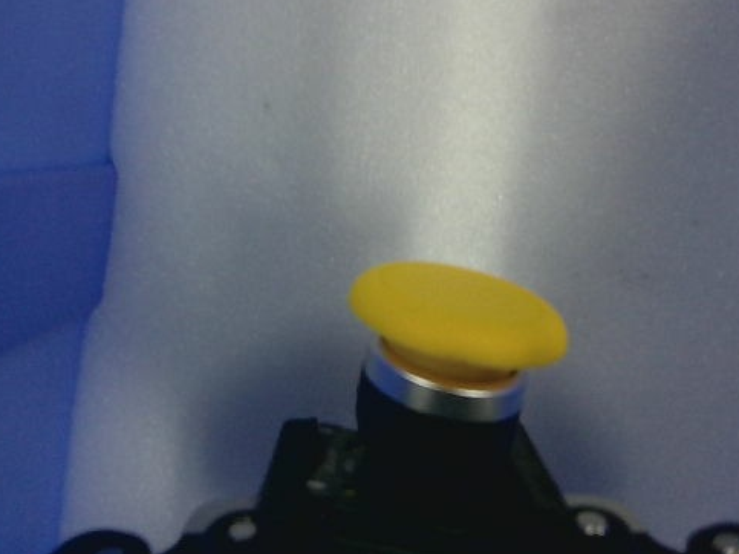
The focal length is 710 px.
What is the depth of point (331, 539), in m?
0.108
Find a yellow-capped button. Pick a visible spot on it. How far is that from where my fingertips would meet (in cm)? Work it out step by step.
Where the fingertips would meet: pixel (401, 464), depth ≈ 16.0 cm
Yellow-capped button: pixel (459, 326), depth ≈ 13.7 cm
Ahead = object depth − fingertip depth = 13.7 − 16.0 = -2.3 cm
Right of the fingertips ≈ 1.0 cm
Down from the fingertips ≈ -3.5 cm
Total distance = √(ahead² + right² + down²) = √((-2.3)² + 1.0² + (-3.5)²) = 4.3 cm
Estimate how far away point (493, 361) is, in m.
0.130
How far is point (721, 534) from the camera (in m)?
0.106
